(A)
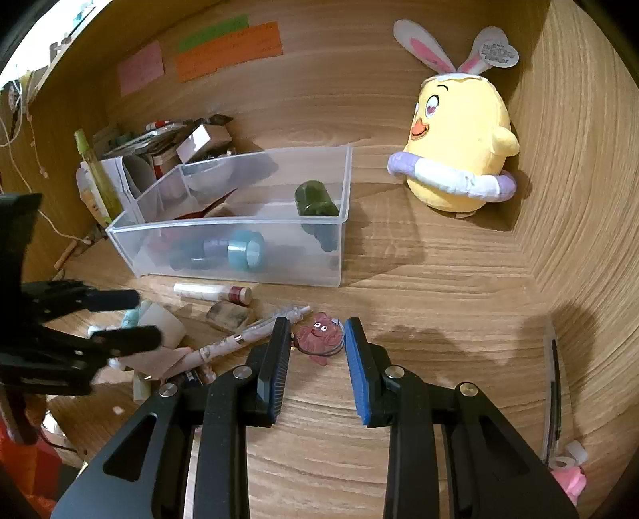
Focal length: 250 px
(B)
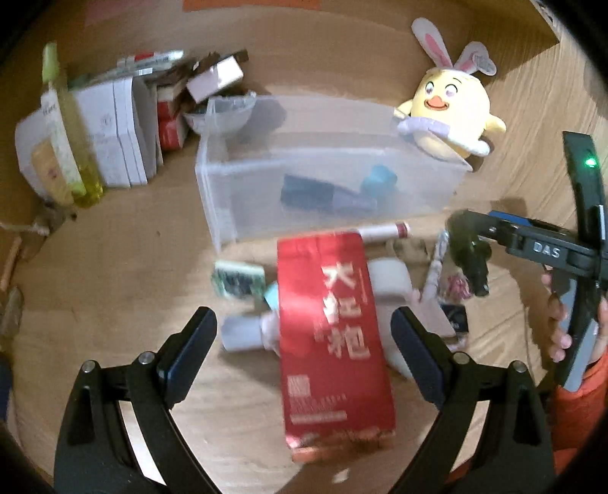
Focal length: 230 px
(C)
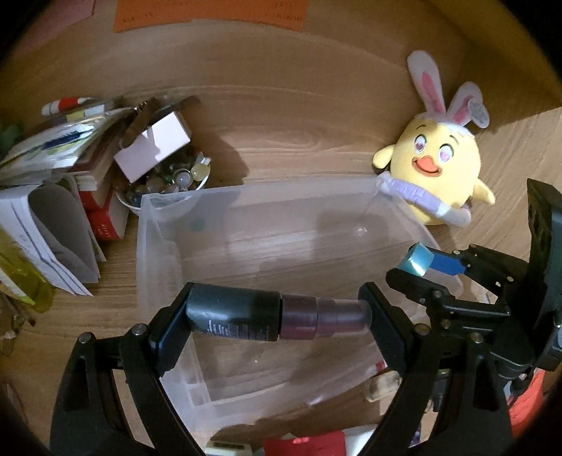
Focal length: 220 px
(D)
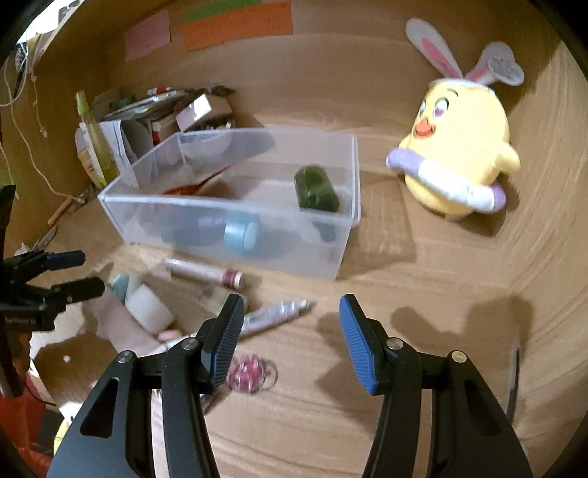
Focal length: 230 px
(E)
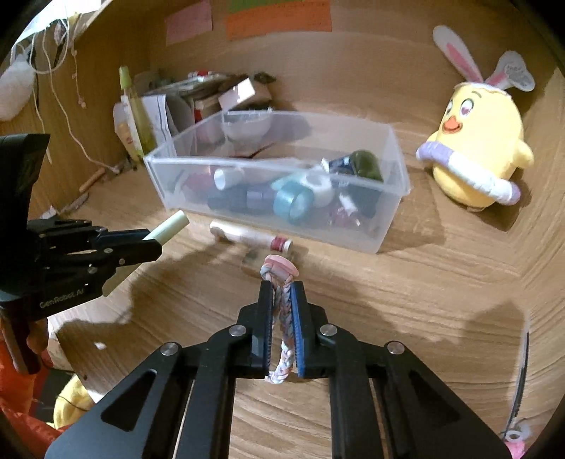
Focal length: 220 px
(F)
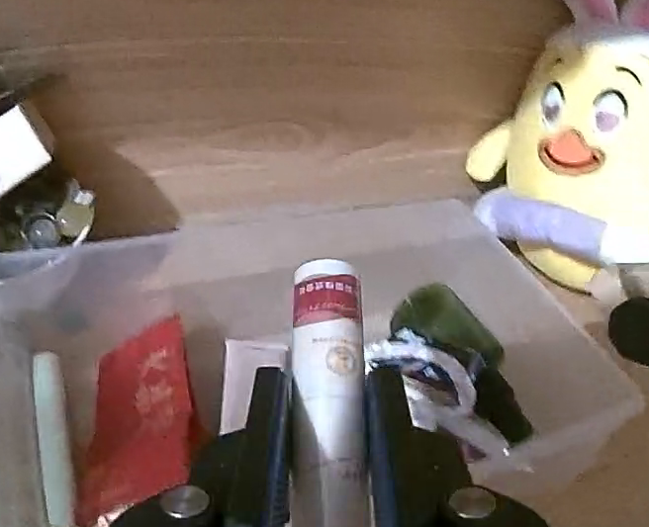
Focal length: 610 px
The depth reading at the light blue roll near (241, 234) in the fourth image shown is seventeen centimetres.
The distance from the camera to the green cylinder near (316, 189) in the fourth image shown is twenty-two centimetres.
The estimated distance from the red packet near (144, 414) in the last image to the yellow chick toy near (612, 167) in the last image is twenty-nine centimetres.
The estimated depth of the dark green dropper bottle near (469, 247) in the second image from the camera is eighteen centimetres.
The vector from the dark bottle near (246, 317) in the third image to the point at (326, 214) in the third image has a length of eighteen centimetres.
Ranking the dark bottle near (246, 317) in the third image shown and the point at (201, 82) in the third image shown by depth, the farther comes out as the point at (201, 82) in the third image shown.
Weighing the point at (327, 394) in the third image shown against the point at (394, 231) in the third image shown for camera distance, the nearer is the point at (327, 394) in the third image shown.
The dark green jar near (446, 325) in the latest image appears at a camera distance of thirty centimetres.
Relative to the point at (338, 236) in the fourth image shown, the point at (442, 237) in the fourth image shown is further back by seven centimetres.
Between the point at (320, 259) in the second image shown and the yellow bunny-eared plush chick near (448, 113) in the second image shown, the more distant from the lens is the yellow bunny-eared plush chick near (448, 113) in the second image shown.
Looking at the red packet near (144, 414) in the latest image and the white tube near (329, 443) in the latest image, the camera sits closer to the white tube.
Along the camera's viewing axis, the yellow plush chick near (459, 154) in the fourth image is seventeen centimetres out.
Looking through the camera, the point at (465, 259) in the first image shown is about twenty-two centimetres away.
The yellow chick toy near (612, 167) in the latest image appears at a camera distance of thirty-three centimetres.
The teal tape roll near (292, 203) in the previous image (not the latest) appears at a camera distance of eighteen centimetres.
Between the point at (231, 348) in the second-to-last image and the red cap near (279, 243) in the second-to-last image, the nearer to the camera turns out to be the point at (231, 348) in the second-to-last image.
